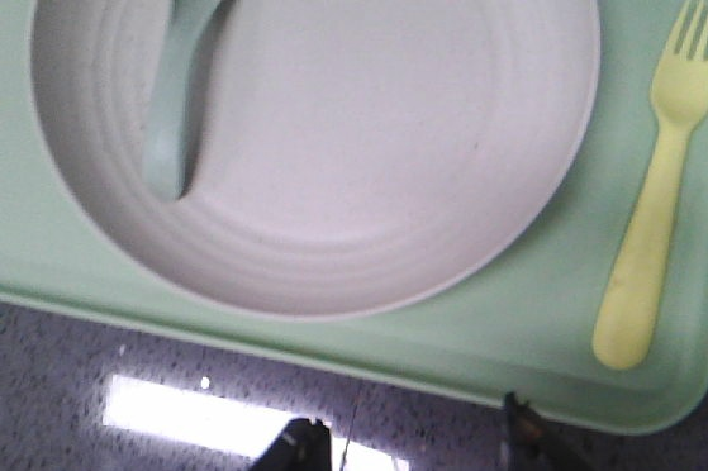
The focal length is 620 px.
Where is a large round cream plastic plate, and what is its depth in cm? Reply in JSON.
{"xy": [386, 138], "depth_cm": 27.1}
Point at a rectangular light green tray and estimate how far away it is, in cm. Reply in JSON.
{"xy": [511, 329], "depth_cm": 26.2}
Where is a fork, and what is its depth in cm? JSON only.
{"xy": [685, 79], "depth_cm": 26.4}
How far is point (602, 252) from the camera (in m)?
0.263
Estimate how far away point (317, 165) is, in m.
0.271
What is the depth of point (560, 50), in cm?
25.7
